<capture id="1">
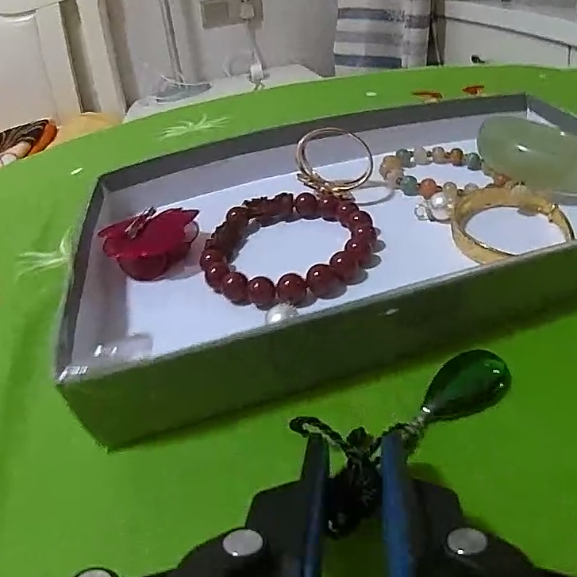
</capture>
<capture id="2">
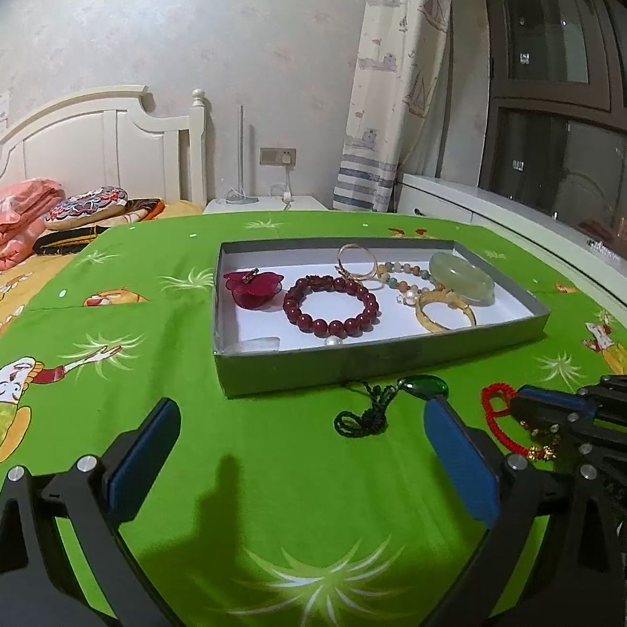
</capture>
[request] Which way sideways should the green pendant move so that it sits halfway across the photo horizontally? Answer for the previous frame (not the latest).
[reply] Left.
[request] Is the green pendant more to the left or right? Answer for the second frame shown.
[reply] Right.
